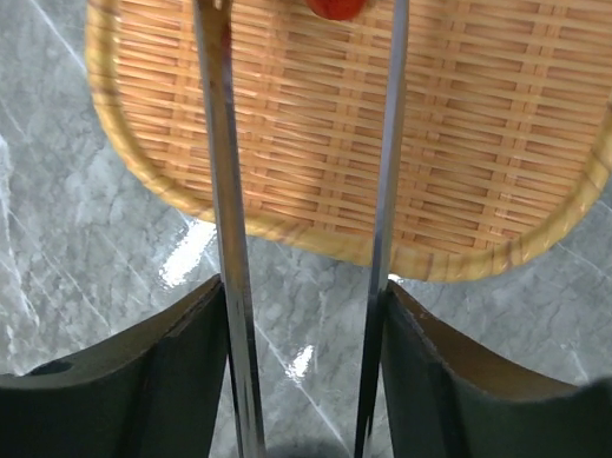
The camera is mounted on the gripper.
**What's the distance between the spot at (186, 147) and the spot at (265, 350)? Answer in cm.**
11 centimetres

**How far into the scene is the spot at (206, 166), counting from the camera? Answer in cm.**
19 centimetres

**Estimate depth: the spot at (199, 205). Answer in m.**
0.19 metres

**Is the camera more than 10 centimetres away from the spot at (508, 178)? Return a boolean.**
True

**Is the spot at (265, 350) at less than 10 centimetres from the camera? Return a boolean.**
False

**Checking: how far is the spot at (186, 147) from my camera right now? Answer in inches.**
7 inches

